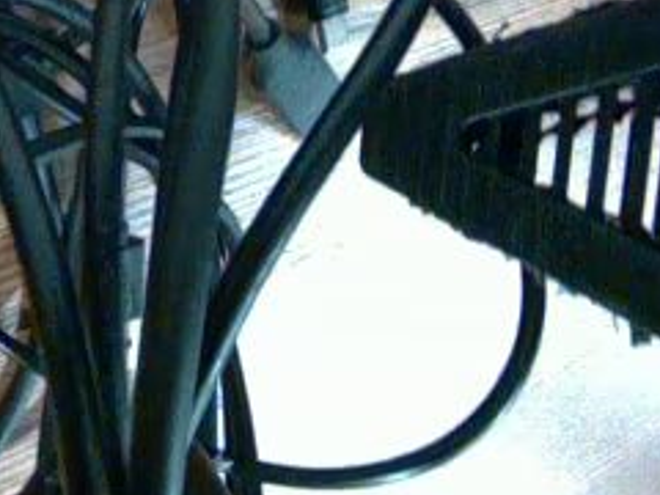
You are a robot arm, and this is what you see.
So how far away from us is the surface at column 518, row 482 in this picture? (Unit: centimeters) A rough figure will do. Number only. 30
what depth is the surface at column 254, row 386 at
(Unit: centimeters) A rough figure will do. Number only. 22
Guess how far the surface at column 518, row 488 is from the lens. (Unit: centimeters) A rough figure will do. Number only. 30
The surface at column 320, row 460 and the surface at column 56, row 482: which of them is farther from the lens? surface at column 320, row 460
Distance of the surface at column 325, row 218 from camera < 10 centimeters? No.
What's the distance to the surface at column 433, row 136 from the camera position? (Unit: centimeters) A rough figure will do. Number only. 14
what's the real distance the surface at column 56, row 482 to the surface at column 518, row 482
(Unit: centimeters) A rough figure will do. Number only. 24
